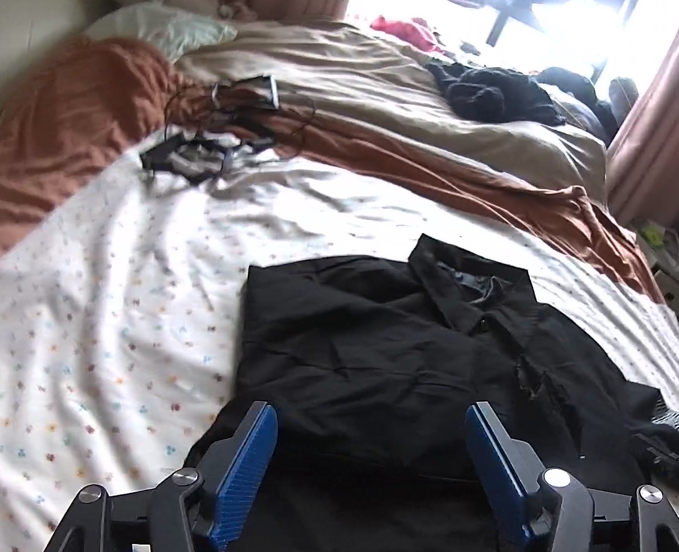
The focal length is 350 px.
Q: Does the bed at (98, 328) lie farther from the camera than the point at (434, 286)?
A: No.
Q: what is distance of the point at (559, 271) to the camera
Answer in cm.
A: About 53.2 centimetres.
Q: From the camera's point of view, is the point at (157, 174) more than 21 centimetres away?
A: Yes.
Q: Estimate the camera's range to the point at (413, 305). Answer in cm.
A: The depth is 35.0 centimetres.
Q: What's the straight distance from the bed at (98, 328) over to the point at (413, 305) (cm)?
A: Looks like 30.3 centimetres.
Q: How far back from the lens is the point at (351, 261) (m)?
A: Its depth is about 0.378 metres.
